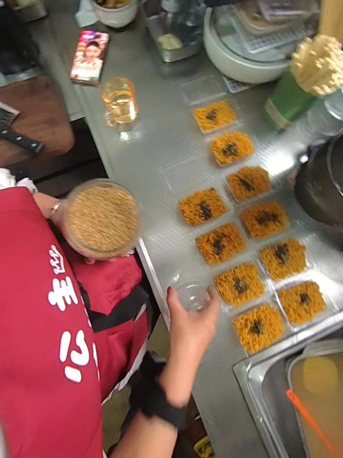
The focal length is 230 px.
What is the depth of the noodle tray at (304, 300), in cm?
49.1
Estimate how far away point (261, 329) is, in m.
0.469
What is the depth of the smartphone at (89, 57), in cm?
60.9
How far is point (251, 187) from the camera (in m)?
0.527
